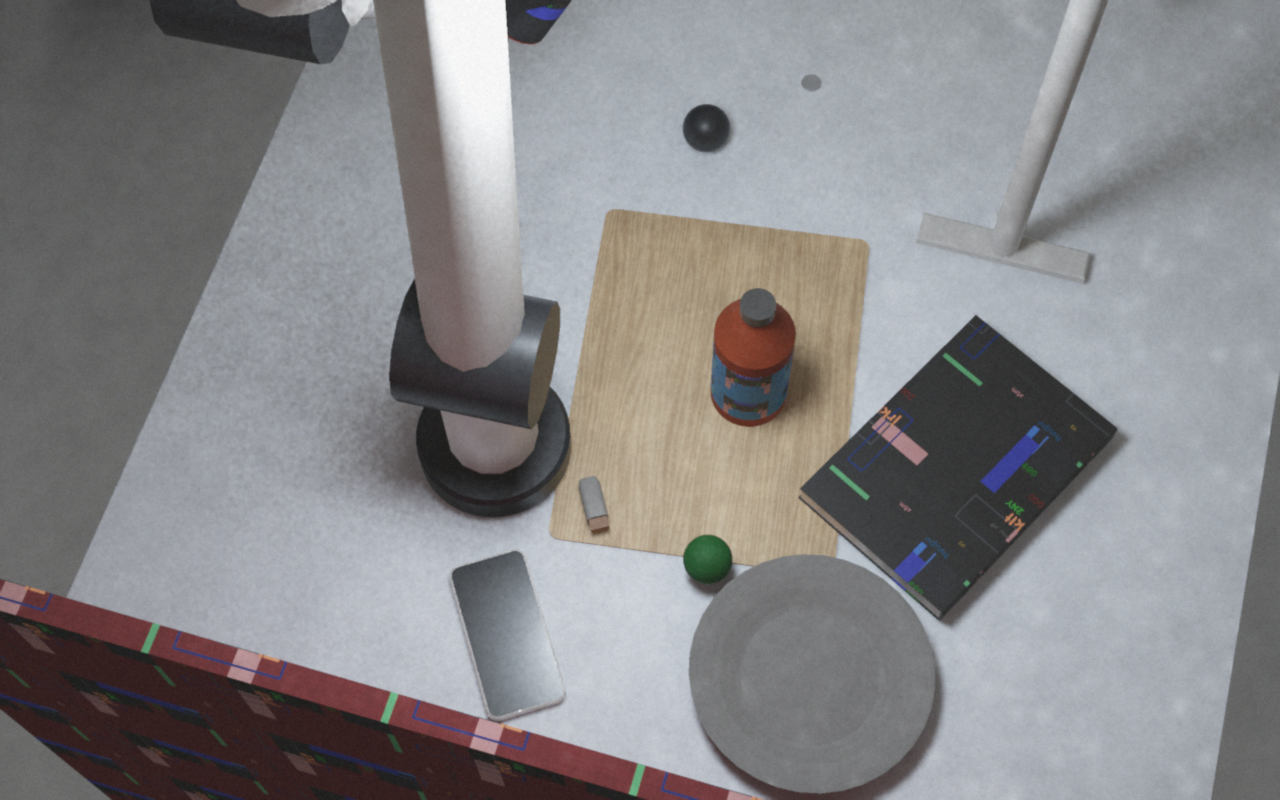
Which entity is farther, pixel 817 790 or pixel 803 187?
pixel 803 187

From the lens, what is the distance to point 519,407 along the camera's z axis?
55.43 inches

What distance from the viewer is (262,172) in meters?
1.754

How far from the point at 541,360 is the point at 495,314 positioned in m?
0.089

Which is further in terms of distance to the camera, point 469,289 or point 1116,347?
point 1116,347

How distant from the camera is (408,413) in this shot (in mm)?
1644

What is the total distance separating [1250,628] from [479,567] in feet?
4.349

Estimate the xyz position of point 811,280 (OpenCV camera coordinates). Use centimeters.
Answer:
(16.1, -11.2, 169.6)

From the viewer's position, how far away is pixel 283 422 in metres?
1.641

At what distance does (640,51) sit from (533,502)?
1.645 feet

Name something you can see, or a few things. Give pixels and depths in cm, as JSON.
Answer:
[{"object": "book", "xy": [957, 466], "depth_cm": 159.1}, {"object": "phone", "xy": [507, 635], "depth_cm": 154.6}]

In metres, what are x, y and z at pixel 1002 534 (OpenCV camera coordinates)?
(0.314, 0.116, 1.564)

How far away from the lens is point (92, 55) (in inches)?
113.16

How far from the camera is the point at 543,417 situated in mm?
1600

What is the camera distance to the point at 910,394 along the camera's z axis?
5.318 feet

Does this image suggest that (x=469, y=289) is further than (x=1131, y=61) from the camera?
No

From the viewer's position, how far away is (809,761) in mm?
1496

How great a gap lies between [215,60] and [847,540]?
5.510 ft
